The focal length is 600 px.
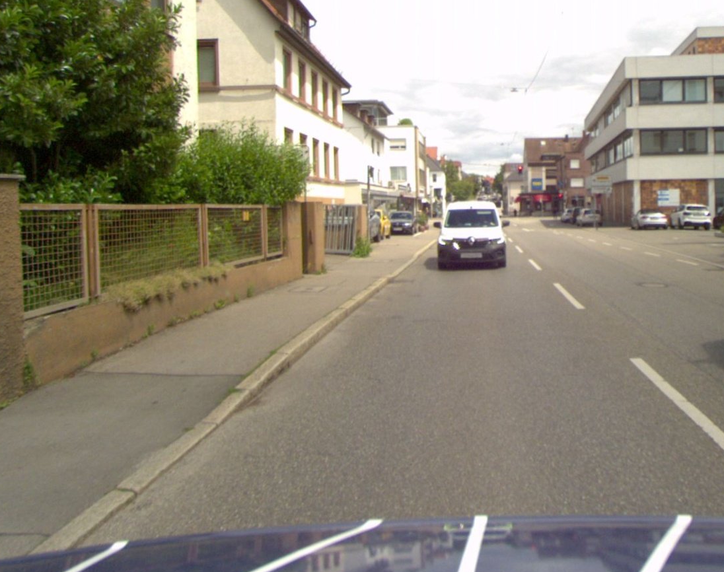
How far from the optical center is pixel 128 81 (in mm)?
6826

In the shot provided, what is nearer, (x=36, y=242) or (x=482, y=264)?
(x=36, y=242)

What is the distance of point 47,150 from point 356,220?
44.3 feet

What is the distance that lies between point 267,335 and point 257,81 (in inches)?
581

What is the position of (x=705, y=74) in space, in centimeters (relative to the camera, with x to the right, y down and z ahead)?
(2392, -1457, 3669)

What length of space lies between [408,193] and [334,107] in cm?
2876

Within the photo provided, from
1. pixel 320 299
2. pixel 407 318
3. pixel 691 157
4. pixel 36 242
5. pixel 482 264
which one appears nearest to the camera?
pixel 36 242

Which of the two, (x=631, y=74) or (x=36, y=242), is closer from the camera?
(x=36, y=242)

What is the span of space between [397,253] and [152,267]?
42.2 feet

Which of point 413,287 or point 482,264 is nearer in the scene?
point 413,287

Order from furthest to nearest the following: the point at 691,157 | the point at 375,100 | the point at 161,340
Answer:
the point at 375,100, the point at 691,157, the point at 161,340

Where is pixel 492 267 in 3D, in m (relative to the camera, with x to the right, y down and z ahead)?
(3.74, -0.51, 16.40)

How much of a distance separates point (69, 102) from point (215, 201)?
4645mm

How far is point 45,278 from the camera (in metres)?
6.87

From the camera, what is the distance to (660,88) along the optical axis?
137ft

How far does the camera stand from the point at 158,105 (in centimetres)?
828

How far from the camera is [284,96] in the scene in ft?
69.6

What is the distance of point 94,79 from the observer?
6.67 m

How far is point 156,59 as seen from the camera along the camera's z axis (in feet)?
23.0

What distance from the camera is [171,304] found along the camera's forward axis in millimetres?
7706

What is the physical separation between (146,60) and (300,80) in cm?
1704

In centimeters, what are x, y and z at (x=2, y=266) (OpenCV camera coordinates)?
(-264, -19, 526)

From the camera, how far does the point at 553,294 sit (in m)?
10.9
